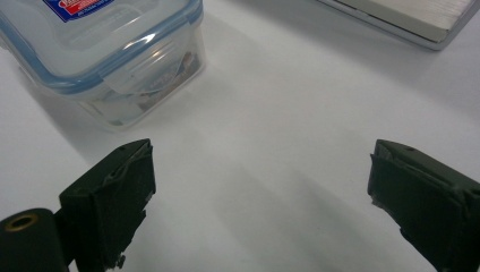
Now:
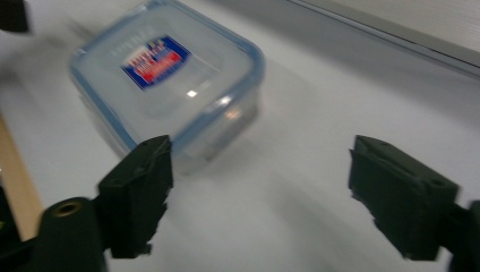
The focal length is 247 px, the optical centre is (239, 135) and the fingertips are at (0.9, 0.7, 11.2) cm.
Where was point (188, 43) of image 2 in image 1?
out of view
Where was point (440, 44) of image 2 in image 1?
[380, 10]
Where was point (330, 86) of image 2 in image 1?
[273, 44]
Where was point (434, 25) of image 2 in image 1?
out of view
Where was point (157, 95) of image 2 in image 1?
[80, 27]
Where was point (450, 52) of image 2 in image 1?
[385, 17]
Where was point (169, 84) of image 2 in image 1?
[95, 18]
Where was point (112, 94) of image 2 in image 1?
[27, 25]
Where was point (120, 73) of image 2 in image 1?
[40, 4]
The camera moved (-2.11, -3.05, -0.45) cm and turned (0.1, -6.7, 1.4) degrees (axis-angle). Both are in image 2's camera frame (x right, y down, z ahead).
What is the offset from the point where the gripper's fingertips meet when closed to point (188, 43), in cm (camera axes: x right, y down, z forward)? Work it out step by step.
Match in image 1: out of view, so can't triangulate
Depth by eye ≈ 15.3 cm
Right of the camera = (x − centre x) × depth / focal length = (188 − 239) × 15.3 / 247 = -3.2 cm
Down from the camera = (y − centre y) × depth / focal length = (43 − 135) × 15.3 / 247 = -5.7 cm
Offset = (right, down, depth) − fingertips = (-3.2, -5.7, 15.3) − (0.9, 0.7, 11.2) = (-4.1, -6.4, 4.1) cm
Would closing now pinch that exact spot? no
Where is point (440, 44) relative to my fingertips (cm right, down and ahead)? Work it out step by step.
Match in image 1: (380, 10)
Lens distortion: small
Without the rotation = (380, 10) rotated by (-0.1, 6.7, -1.4) degrees = (418, -3)
Parallax in y = -3 − 44 = -47 px
Pixels from centre = -3 − 135 = -138 px
Depth = (focal length × move down − pixels from centre × move ahead) / parallax = (247 × (-3.05) − (-138) × (-0.45)) / (-47) = (-753.35 − 62.1) / (-47) = -815.45 / (-47) = 17.4 cm
Right of the camera ≈ 14.4 cm
Down from the camera ≈ -6.4 cm
Offset = (right, down, depth) − fingertips = (14.4, -6.4, 17.4) − (0.9, 0.7, 11.2) = (13.5, -7.1, 6.2) cm
Would closing now pinch that exact spot? no
